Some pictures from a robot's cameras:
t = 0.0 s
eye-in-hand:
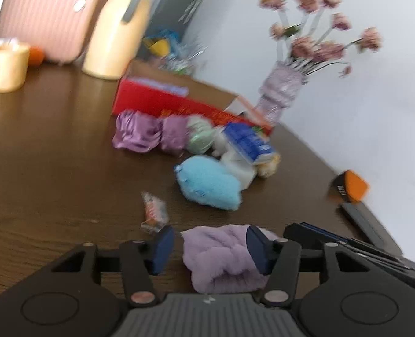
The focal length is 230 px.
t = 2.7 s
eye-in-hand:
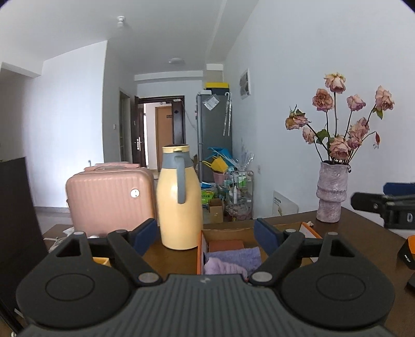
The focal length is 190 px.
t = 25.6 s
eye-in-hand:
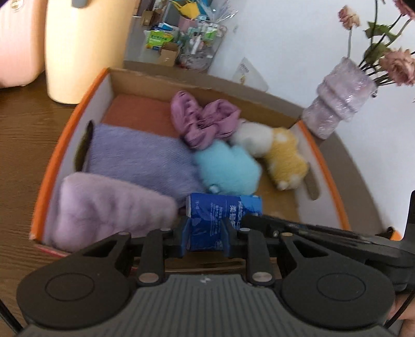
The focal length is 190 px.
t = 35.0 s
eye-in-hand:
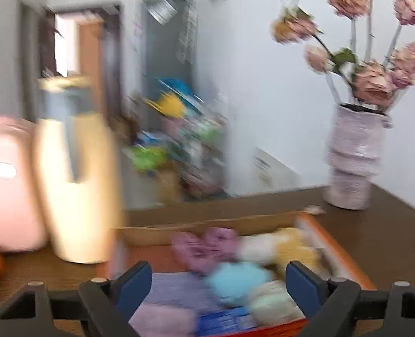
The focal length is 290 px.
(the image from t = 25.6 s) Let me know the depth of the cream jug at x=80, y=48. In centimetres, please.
17.0
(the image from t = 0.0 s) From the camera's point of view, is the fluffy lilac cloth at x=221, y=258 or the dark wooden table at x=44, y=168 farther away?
dark wooden table
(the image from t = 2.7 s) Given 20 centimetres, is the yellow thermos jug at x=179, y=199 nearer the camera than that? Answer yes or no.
no
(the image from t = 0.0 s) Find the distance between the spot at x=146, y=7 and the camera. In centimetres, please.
46.7
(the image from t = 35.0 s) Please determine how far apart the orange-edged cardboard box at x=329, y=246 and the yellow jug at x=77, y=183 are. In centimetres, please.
39.1
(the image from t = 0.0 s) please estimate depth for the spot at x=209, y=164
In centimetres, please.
29.3
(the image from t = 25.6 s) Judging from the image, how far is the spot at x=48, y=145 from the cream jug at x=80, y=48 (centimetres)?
13.1
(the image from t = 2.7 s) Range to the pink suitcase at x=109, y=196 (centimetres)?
53.9
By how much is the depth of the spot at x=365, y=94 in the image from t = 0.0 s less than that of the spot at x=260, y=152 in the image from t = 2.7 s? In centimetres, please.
132.4
